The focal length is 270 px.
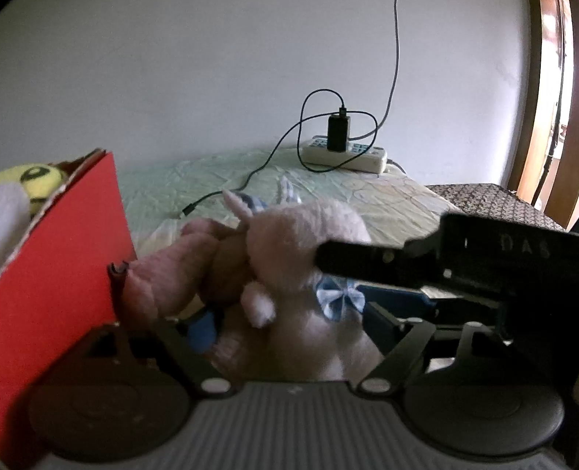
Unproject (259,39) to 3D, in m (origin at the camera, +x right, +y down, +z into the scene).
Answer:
(-0.066, -0.411, 0.463)

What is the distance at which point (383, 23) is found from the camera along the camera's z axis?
0.50 metres

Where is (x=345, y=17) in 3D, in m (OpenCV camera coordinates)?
(0.125, -0.506, 0.472)

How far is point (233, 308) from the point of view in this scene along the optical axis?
0.452 feet

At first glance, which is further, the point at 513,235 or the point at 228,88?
the point at 228,88

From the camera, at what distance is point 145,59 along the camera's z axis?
16.12 inches

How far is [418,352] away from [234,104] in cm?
57.8

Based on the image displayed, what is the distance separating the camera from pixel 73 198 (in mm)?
89

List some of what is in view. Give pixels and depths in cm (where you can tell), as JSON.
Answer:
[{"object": "pale pink plush bunny", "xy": [307, 245], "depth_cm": 13.4}, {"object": "power strip", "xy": [344, 157]}, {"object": "red box", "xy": [58, 274]}, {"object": "darker pink plush", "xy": [168, 274]}, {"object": "patterned cushion", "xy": [490, 205], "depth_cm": 68.9}, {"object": "yellow plush", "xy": [36, 179]}]

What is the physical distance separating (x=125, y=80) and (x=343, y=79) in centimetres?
48.9

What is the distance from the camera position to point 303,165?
50.4cm

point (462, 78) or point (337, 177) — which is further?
point (462, 78)

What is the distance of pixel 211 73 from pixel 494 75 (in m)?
0.93

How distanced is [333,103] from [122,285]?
23.84 inches

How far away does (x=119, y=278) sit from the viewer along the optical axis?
4.95 inches

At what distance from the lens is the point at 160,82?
0.45 m

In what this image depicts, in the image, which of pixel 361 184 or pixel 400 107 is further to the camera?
pixel 400 107

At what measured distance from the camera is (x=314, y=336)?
0.419ft
